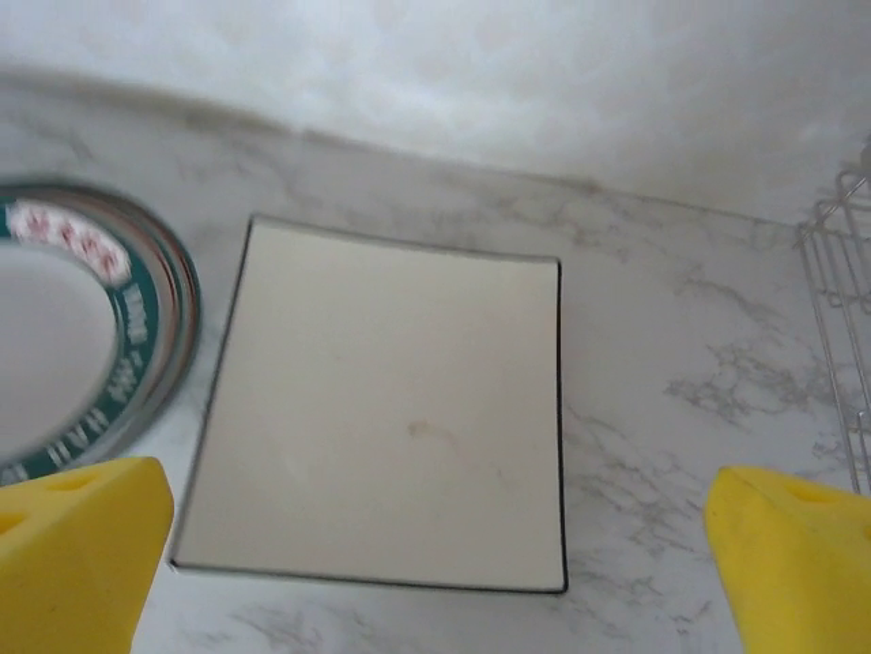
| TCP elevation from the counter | 23.8 centimeters. |
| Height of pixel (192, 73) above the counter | 4.0 centimeters. |
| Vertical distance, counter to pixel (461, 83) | 7.7 centimeters. |
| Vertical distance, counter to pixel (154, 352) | 3.9 centimeters. |
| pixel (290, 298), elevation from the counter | 0.0 centimeters. |
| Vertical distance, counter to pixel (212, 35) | 7.6 centimeters. |
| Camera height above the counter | 33.5 centimeters. |
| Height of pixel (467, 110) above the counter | 5.4 centimeters. |
